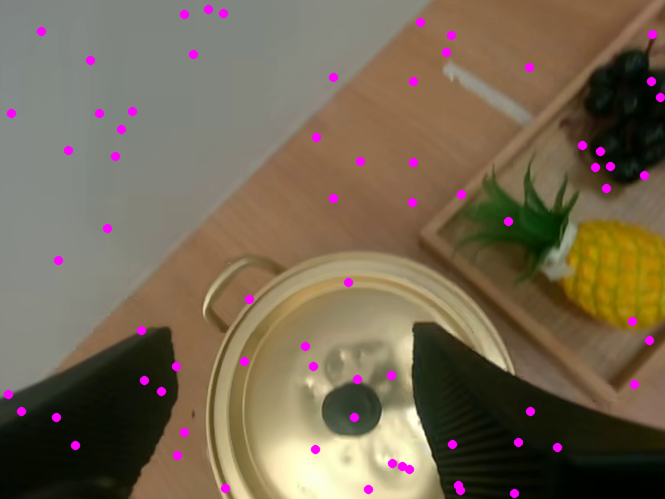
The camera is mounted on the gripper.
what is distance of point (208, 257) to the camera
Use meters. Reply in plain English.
Close to 0.349 m.

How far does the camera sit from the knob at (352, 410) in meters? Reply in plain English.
Roughly 0.198 m.

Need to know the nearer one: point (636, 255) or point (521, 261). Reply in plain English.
Point (636, 255) is closest.

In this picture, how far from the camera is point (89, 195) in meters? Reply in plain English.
Maybe 0.257 m.

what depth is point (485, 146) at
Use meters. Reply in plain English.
Close to 0.322 m.

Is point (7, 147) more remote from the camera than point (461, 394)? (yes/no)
Yes

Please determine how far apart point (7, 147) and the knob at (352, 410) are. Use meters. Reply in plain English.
My estimate is 0.208 m.

